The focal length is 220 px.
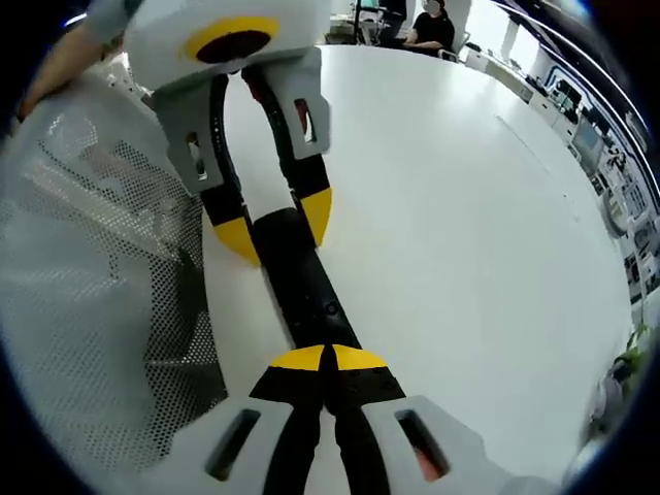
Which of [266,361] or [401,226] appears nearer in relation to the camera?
[266,361]

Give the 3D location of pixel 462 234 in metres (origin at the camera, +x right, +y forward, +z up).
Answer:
(0.123, 0.171, 0.011)

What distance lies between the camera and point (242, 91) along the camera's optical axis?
0.289 metres

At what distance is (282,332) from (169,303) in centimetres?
9.6

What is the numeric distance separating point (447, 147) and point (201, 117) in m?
0.267

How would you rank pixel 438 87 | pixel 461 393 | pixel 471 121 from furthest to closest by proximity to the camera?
pixel 438 87 > pixel 471 121 > pixel 461 393

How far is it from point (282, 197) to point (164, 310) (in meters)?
0.139

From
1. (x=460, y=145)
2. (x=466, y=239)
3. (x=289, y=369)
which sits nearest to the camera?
(x=289, y=369)

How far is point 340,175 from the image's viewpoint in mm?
195

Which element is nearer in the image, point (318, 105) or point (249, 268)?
point (318, 105)

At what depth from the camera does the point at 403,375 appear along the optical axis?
0.406 feet

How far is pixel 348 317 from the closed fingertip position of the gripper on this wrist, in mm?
16

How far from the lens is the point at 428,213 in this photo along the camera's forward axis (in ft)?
0.587

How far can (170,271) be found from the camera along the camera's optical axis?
0.478ft

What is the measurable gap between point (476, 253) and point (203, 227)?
24.7 centimetres

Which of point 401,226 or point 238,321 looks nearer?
point 238,321

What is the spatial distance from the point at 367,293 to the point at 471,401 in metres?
0.131

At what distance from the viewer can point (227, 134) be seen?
0.748ft

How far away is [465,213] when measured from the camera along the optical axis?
181 millimetres

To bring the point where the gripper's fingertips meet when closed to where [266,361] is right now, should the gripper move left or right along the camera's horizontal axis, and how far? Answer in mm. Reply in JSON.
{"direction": "left", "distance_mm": 53}

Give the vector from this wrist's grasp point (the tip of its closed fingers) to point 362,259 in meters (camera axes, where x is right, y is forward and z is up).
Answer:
(0.014, 0.032, 0.046)

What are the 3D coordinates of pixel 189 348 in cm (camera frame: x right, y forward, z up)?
(-10.6, 12.7, -7.7)

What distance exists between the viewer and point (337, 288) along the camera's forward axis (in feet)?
0.494

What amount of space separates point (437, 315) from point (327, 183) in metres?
0.122

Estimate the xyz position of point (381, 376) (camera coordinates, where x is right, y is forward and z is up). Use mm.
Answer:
(20, 70, -49)

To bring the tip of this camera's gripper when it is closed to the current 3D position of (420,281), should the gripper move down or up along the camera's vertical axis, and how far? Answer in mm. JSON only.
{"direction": "up", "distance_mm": 29}

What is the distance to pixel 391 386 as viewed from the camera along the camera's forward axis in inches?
2.48
